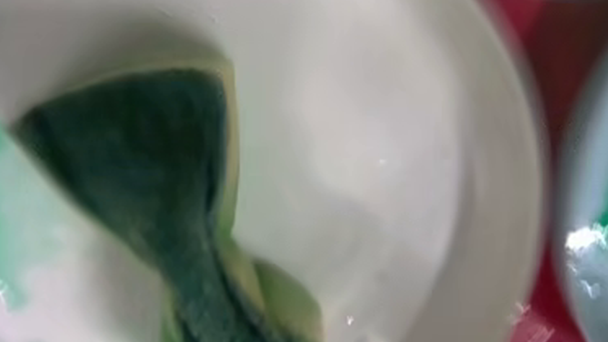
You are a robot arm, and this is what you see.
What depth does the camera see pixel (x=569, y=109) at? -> 17.5 centimeters
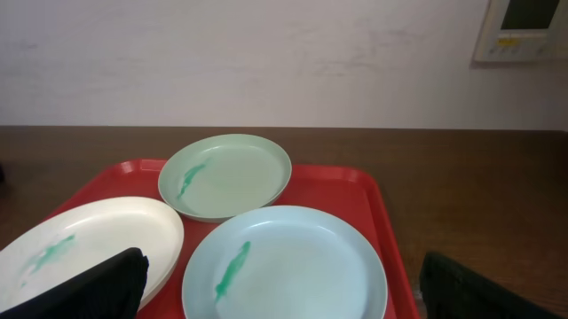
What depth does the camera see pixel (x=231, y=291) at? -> 27.2 centimeters
